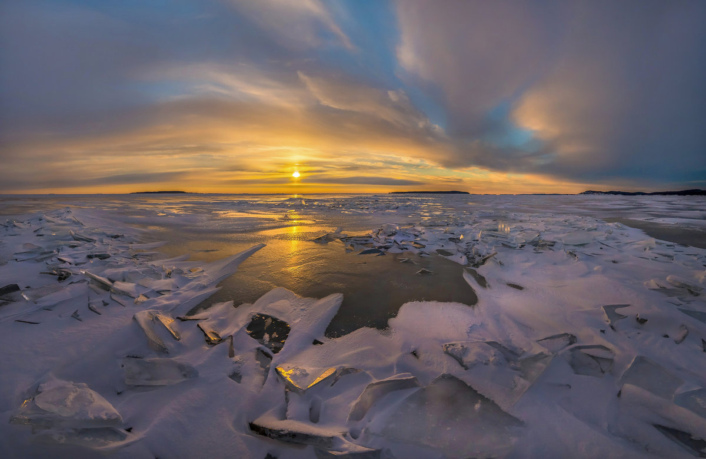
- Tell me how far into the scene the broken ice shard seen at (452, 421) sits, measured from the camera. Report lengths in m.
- 1.215m
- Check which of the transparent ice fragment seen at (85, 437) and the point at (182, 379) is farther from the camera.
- the point at (182, 379)
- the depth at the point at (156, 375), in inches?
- 55.5in
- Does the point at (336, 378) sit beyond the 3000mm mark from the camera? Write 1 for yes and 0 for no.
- 0
